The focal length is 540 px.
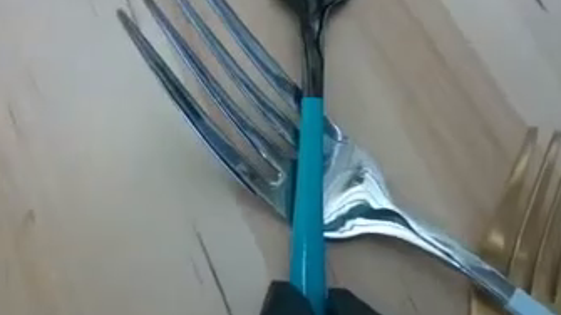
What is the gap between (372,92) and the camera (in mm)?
116

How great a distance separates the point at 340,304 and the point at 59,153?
0.195ft

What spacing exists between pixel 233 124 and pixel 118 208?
28 mm

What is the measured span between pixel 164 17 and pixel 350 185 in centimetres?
5.3

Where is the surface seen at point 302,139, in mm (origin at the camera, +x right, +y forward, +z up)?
(4, 107, 3)

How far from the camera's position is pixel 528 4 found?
13.0 cm

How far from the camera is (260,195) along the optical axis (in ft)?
0.341

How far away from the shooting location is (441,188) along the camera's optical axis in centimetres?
10.9

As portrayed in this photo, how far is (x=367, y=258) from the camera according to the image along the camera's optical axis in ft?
0.342

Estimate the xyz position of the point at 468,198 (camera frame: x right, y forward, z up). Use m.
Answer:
(0.037, 0.109, -0.008)

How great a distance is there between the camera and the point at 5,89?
106 millimetres

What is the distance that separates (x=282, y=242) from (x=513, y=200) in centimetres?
4.8

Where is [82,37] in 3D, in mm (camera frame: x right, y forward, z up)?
(-40, 113, 24)

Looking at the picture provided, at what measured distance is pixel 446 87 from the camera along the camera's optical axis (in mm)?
118

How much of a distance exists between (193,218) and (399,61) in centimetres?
5.6

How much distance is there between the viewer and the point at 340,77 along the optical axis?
11.6 cm

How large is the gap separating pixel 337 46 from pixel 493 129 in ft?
0.122

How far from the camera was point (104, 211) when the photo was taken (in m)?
0.099
